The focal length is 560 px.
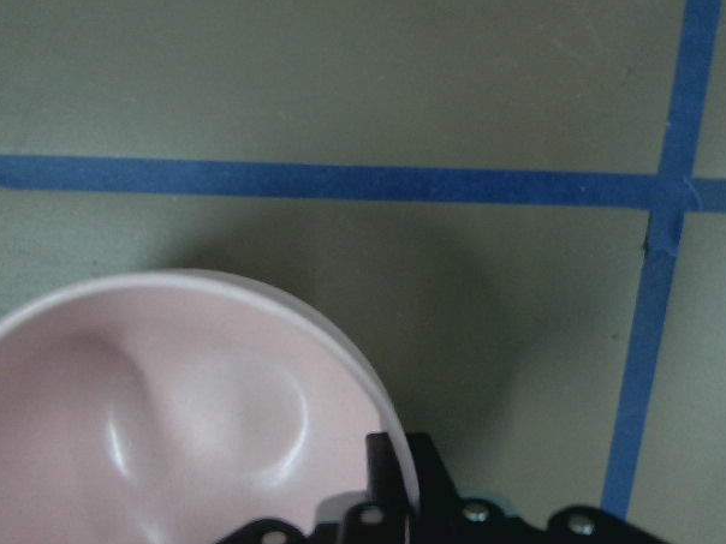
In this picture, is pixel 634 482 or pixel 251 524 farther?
pixel 634 482

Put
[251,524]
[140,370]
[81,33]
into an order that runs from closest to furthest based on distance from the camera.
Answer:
[251,524], [81,33], [140,370]

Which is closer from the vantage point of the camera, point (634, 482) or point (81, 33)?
point (81, 33)

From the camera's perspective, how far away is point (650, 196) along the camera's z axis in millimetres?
163

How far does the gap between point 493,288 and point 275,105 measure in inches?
3.30

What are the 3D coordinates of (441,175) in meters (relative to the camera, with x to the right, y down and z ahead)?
(0.023, -0.028, 0.161)

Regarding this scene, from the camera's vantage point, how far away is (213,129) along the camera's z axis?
15.7cm

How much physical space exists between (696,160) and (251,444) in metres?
0.160

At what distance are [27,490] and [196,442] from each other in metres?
0.048

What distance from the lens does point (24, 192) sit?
0.531 ft

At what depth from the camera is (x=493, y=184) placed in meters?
0.162

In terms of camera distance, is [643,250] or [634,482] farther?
[634,482]

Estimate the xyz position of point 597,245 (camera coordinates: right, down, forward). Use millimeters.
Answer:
(70, -8, 167)

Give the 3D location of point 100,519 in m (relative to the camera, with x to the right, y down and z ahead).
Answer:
(-0.080, 0.076, 0.170)

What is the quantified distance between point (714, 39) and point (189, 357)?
17.6cm

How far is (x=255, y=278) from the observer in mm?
170

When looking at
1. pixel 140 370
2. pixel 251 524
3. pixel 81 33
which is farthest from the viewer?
pixel 140 370

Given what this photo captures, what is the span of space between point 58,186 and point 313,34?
86mm

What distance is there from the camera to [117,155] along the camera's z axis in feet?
0.522

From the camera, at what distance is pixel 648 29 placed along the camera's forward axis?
15.1cm

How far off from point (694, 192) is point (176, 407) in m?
0.170

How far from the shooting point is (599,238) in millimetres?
167

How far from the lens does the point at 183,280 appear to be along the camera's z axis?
157 mm
